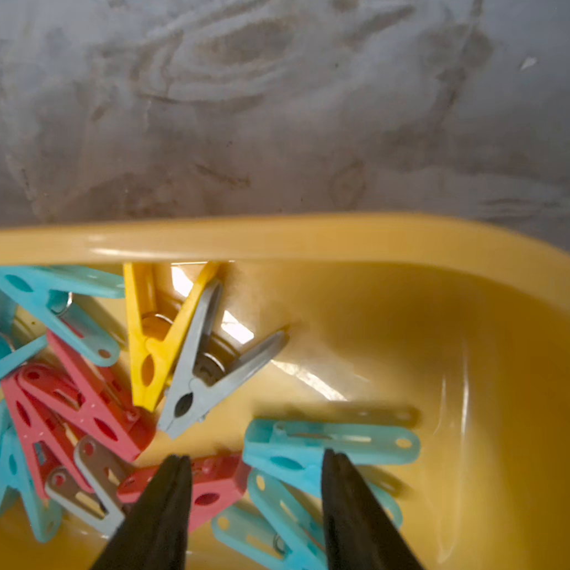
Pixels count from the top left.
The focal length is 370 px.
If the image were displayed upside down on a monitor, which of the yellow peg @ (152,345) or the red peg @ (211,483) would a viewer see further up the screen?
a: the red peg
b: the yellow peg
a
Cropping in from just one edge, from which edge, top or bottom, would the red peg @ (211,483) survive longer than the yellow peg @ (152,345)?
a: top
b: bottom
a
